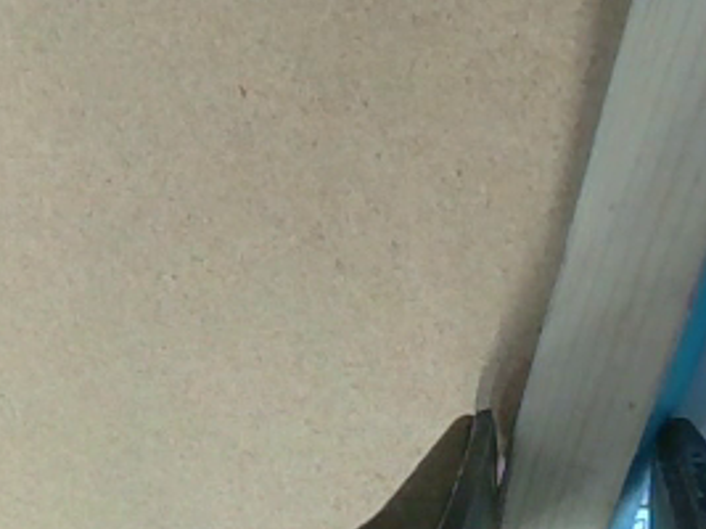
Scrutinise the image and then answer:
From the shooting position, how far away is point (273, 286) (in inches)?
6.38

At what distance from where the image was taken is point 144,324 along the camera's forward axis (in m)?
0.184

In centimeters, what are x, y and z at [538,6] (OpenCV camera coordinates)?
(1.9, -2.7, 11.7)

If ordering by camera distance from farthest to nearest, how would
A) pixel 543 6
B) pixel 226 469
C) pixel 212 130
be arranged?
pixel 226 469, pixel 212 130, pixel 543 6

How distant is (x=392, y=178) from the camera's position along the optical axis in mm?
140

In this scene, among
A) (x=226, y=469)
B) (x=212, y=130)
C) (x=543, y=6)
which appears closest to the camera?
(x=543, y=6)

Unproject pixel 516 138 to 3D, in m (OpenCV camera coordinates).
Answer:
(0.018, -0.014, 0.127)

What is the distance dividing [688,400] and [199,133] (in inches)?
2.84

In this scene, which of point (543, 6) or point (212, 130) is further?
point (212, 130)

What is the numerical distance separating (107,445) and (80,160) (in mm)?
59

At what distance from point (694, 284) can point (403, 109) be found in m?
0.040

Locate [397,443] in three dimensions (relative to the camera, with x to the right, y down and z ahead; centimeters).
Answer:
(0.7, 2.5, 16.4)

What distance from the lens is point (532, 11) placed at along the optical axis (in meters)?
0.118

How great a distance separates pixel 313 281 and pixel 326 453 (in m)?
0.031

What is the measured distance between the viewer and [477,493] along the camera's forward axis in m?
0.117

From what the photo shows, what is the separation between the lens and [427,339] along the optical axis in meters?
0.150

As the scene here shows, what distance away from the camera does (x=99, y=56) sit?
0.521ft

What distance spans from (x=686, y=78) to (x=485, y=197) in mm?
32

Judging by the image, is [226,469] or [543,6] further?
[226,469]

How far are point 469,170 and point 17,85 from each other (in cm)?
7.2

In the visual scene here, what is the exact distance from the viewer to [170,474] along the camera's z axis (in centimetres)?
20.2

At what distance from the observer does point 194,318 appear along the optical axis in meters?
0.176
